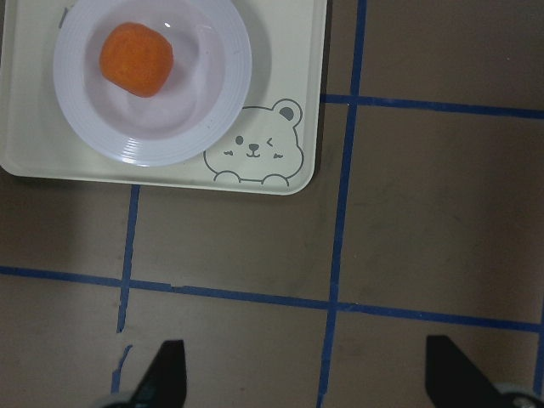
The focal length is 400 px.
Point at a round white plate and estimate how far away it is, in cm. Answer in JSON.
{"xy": [163, 129], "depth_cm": 46.5}
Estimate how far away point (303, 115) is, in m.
0.453
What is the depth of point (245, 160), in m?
0.458
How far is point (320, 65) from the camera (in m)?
0.451
